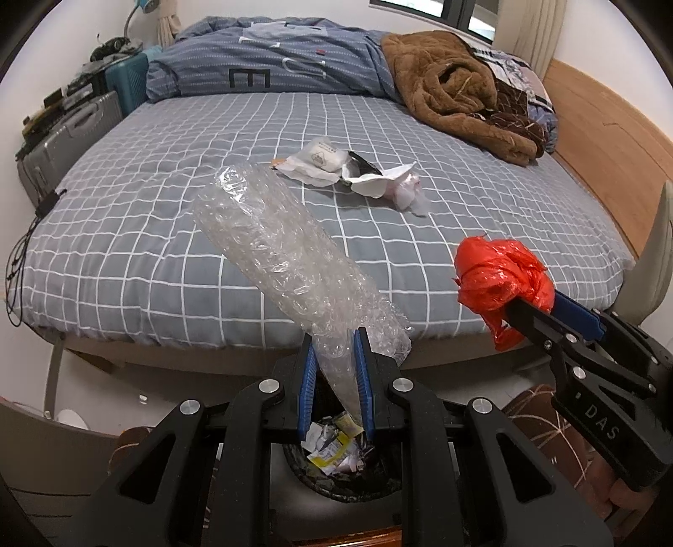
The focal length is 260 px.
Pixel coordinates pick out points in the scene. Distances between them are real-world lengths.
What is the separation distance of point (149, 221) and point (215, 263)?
15.1 centimetres

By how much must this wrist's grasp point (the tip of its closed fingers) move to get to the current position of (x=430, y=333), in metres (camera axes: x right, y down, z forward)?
(0.120, 0.036, 0.171)

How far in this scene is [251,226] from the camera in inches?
3.76

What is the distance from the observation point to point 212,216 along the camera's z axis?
9.3cm

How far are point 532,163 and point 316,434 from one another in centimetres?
117.2

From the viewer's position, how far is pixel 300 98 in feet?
2.350

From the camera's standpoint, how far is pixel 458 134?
66.9 cm

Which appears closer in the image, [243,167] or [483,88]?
[243,167]

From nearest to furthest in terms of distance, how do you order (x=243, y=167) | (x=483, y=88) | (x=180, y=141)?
(x=243, y=167) → (x=180, y=141) → (x=483, y=88)

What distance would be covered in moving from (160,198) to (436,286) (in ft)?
1.394

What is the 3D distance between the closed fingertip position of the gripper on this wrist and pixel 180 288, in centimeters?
22.3

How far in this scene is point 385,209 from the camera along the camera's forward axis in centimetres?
37.8

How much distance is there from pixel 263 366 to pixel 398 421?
0.386m

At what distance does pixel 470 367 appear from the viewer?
0.777m

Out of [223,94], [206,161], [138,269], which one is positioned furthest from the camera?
[223,94]

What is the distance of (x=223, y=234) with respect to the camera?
9.4 cm

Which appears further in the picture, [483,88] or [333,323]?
[483,88]

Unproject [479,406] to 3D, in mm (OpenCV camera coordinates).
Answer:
(44, 39, 62)

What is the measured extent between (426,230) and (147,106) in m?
1.090

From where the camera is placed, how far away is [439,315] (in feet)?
0.977

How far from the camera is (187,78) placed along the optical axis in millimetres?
632

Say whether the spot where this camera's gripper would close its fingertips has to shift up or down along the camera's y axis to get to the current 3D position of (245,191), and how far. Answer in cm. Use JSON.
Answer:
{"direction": "up", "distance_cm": 7.0}

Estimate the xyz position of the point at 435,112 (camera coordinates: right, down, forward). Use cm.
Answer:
(33.4, -54.5, 68.8)

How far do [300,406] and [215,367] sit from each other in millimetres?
420

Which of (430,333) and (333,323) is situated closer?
(333,323)

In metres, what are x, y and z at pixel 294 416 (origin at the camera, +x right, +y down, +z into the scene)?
(-0.011, 0.040, 0.066)

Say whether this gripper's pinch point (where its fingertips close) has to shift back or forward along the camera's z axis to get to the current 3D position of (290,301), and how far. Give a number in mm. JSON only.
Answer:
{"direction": "back", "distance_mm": 31}
